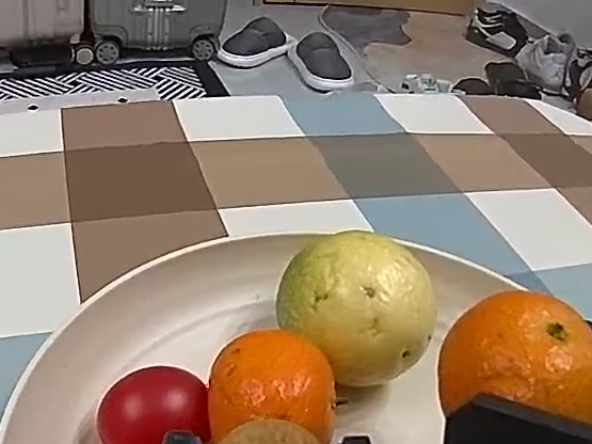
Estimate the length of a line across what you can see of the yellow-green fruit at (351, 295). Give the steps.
Real size ≈ 5.2 cm
Edge pixels: (304, 249), (418, 359)
Size in the image = √((418 - 304)² + (359 - 249)²) = 158 px
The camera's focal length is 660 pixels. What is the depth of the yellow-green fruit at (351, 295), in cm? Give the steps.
Depth = focal length × real size / size in the image = 660 × 5.2 / 158 = 21.7 cm
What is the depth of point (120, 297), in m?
0.223
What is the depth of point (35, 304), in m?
0.256
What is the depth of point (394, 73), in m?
2.176
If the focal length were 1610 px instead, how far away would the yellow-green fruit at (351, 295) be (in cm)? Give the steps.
Depth = focal length × real size / size in the image = 1610 × 5.2 / 158 = 53.0 cm
